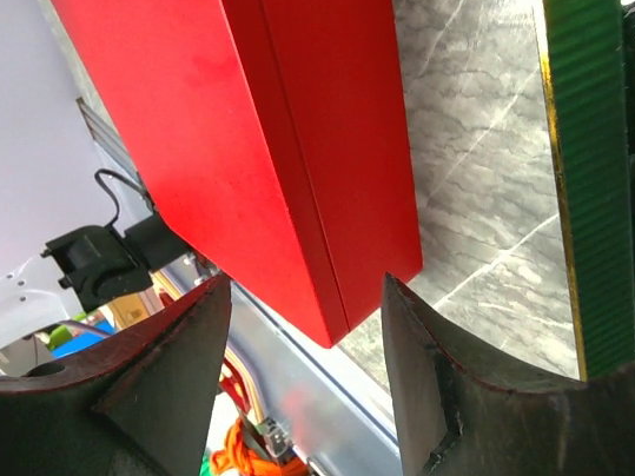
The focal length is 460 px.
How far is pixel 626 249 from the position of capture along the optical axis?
0.145m

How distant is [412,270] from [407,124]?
78 mm

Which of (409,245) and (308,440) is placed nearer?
(409,245)

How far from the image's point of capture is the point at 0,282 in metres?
0.462

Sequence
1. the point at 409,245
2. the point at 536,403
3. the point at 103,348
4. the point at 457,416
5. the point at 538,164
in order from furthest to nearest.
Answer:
the point at 409,245 → the point at 538,164 → the point at 103,348 → the point at 457,416 → the point at 536,403

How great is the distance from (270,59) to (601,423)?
133 mm

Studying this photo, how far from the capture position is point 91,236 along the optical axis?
1.665ft

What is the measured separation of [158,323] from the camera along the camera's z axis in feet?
0.333

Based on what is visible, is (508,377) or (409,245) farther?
(409,245)

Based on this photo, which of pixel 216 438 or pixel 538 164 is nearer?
pixel 538 164

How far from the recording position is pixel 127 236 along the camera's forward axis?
0.539 m

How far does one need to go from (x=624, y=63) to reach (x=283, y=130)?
0.100 m

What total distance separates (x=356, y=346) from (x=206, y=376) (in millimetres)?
269

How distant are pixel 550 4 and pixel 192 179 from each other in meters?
0.177

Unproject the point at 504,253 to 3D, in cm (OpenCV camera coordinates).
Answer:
(7.9, 0.7, 19.4)

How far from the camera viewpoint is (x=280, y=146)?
0.515 ft

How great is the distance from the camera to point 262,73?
0.468ft

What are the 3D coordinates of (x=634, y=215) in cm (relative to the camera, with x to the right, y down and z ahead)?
(9.6, -0.7, 13.8)

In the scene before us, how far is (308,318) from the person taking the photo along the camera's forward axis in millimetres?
216

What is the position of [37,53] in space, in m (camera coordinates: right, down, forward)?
(-0.378, -0.249, 0.614)

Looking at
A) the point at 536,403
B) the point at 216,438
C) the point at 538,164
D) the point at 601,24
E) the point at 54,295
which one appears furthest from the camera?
the point at 216,438

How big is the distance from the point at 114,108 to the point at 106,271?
0.868 ft

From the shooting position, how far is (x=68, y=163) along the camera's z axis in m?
0.737
